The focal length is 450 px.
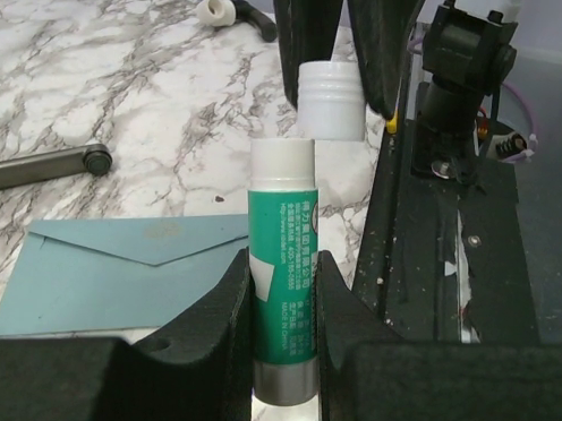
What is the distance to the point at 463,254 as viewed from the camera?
393 millimetres

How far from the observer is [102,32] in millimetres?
661

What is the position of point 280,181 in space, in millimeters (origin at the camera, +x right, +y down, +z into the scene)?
(0, -7, 115)

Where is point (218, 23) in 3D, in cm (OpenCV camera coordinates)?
(-9.6, -28.7, 68.1)

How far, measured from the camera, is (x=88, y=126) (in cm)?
49.8

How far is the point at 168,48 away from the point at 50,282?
1.336ft

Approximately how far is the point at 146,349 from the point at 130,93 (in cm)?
52.9

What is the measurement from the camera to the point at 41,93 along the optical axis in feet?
1.771

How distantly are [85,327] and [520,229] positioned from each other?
15.36 inches

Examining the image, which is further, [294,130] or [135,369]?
[294,130]

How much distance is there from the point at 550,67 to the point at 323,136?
71.7 centimetres

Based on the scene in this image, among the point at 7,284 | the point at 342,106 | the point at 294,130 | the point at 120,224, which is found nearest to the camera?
the point at 342,106

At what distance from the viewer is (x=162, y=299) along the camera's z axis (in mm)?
347

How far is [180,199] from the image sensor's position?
16.75 inches

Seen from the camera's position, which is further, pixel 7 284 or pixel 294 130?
pixel 294 130

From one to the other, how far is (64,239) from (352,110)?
13.20 inches

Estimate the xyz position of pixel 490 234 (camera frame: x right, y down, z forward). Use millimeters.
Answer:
(199, 23, 410)

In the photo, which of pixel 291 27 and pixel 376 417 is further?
pixel 291 27

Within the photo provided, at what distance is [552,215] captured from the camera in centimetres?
43.3

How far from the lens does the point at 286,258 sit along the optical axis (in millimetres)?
117

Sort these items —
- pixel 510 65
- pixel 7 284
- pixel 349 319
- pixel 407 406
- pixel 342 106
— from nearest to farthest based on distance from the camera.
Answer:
pixel 407 406 → pixel 349 319 → pixel 342 106 → pixel 7 284 → pixel 510 65

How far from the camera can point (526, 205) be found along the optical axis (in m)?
0.442

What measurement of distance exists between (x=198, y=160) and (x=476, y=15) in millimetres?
306
